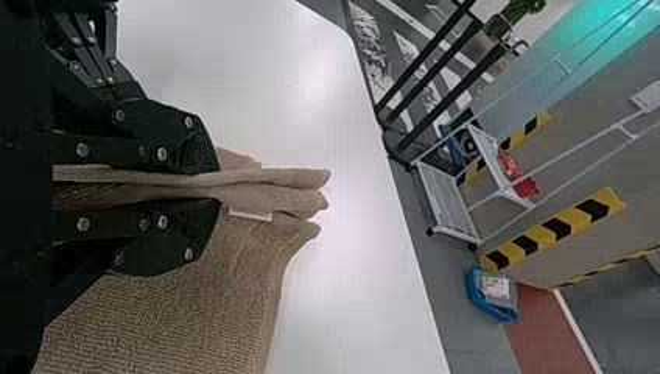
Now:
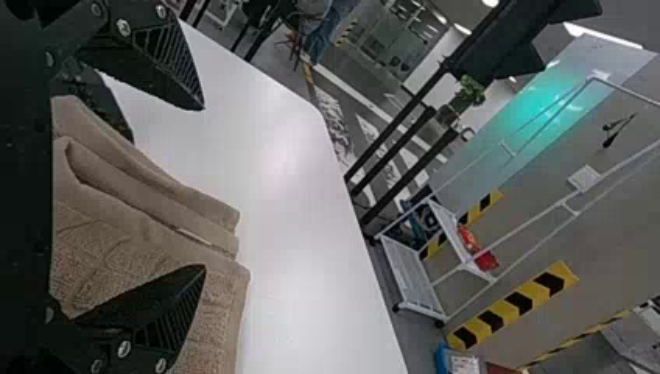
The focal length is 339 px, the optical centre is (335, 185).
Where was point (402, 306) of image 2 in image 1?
[436, 229]
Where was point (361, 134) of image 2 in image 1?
[399, 54]
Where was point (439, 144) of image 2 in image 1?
[486, 61]
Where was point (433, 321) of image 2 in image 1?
[467, 244]
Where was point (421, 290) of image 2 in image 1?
[456, 215]
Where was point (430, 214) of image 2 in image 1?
[470, 139]
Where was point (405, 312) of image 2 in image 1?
[439, 235]
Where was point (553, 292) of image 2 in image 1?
[595, 218]
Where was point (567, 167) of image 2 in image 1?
[633, 83]
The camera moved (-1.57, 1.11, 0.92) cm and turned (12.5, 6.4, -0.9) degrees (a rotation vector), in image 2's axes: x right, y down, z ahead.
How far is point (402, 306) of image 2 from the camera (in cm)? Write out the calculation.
Match in image 1: (436, 229)
Lens distortion: small
Corrected for the turn = (436, 229) rotated by (-12.5, -6.4, 0.9) degrees = (399, 307)
Disparity in x = 399 − 402 = -3 px, too small to triangulate
Estimated depth ≈ 191.2 cm
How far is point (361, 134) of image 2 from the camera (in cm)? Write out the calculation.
Match in image 1: (399, 54)
Lens distortion: small
Corrected for the turn = (399, 54) rotated by (-12.5, -6.4, 0.9) degrees = (359, 135)
Disparity in x = 359 − 361 = -2 px, too small to triangulate
Estimated depth ≈ 419.6 cm
